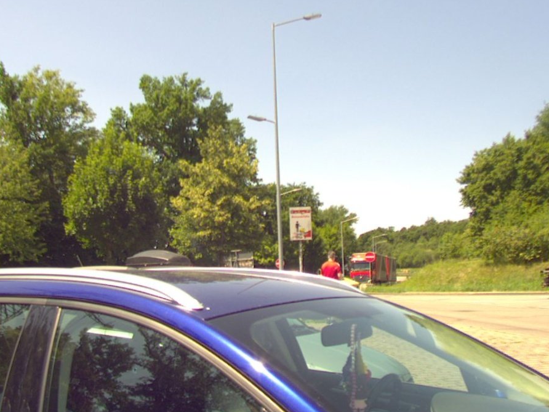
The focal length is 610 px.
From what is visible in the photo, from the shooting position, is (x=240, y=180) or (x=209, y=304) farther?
(x=240, y=180)

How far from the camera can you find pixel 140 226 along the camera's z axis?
34.2 metres

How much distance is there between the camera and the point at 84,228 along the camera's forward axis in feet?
109

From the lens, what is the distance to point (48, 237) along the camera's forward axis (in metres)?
48.2

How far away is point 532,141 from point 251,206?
36.0m

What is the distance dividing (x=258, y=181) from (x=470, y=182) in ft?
108

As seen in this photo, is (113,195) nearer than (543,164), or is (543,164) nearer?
(113,195)

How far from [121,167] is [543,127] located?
115 ft

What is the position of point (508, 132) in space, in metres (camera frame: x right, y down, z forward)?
(17.80, -5.35, 51.71)

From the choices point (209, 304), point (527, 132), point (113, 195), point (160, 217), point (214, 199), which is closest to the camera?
point (209, 304)

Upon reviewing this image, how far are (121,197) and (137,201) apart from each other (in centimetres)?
92

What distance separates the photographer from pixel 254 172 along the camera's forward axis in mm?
24469

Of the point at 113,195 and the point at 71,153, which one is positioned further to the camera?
the point at 71,153

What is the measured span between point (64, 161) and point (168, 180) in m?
17.9

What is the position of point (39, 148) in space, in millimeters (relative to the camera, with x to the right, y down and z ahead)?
(-16669, -4021, 42080)

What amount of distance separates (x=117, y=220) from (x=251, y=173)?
12673 mm

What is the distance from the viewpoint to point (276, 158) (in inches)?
1093

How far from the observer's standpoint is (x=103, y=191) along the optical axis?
3342 cm

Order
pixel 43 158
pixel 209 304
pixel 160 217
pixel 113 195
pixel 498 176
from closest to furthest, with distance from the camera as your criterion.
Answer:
pixel 209 304 → pixel 113 195 → pixel 160 217 → pixel 43 158 → pixel 498 176

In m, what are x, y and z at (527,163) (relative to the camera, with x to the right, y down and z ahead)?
(18.15, -2.84, 48.67)

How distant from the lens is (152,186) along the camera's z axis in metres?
36.7

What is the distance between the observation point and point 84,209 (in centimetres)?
3320

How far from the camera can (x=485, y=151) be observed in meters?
53.7
